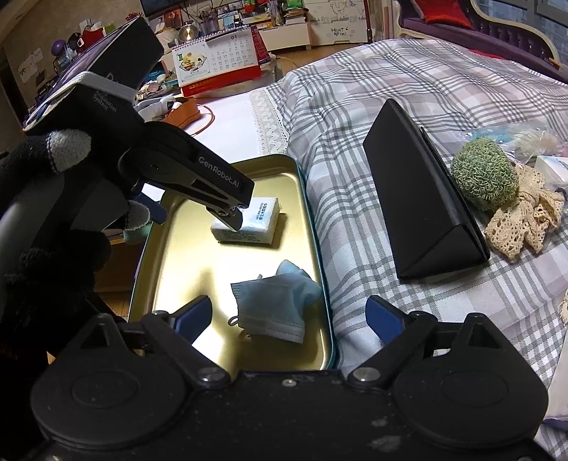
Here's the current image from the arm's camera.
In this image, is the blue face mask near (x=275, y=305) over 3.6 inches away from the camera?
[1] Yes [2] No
[1]
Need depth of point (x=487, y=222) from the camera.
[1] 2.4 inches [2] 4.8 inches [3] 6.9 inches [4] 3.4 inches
[3]
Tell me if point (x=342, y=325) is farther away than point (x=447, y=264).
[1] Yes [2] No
[1]
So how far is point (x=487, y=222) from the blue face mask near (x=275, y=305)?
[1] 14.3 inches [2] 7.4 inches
[2]
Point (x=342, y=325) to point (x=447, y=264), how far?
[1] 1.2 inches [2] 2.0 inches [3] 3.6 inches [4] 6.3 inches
[3]
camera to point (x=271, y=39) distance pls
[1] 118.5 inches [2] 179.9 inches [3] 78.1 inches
[3]
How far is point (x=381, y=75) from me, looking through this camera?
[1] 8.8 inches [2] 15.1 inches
[2]
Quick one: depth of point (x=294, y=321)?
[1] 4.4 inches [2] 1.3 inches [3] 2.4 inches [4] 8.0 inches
[4]
